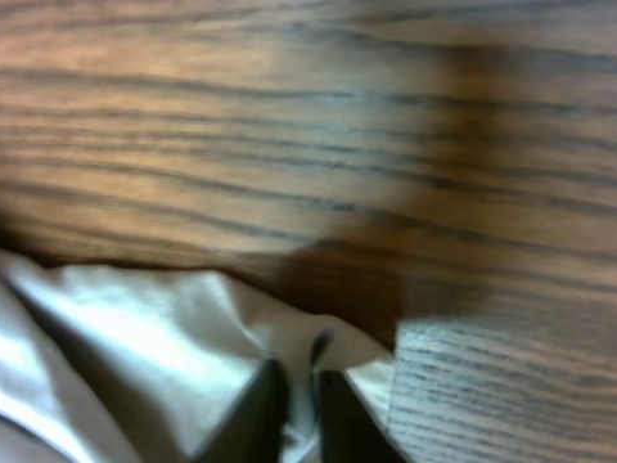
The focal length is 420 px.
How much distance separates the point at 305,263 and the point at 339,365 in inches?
1.06

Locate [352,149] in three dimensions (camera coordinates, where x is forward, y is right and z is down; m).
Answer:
(0.091, 0.010, -0.018)

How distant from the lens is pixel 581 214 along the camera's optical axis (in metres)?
0.09

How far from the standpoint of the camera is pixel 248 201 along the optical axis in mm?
101

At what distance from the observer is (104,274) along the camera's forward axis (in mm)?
118

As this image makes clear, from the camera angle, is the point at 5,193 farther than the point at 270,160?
Yes

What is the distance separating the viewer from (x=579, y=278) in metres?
0.09

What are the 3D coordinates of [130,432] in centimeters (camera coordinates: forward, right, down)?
(13.4, -5.8, 6.6)

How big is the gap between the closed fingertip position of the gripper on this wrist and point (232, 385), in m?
0.03

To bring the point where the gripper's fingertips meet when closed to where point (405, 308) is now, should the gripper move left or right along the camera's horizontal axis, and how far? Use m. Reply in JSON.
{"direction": "right", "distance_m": 0.026}

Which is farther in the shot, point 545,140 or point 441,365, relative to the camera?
point 441,365

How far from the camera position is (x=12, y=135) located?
4.33 inches

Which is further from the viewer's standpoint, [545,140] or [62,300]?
[62,300]

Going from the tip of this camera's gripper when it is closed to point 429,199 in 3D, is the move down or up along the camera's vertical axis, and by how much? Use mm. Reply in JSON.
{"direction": "up", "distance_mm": 41}

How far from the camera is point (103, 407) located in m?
0.13

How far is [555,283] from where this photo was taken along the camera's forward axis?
9.1 cm

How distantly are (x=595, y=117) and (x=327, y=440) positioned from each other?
0.247ft

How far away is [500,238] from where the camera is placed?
0.09 meters

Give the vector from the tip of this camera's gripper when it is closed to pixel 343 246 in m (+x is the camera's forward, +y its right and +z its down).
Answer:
(0.004, 0.011, -0.031)

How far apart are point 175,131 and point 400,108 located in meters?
0.05

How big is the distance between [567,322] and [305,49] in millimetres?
82

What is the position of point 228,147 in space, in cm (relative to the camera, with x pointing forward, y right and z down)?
(9.7, -1.9, -2.0)

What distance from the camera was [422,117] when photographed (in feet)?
0.28

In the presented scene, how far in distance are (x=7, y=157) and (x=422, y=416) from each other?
134 millimetres

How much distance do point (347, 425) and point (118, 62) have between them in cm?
9.1
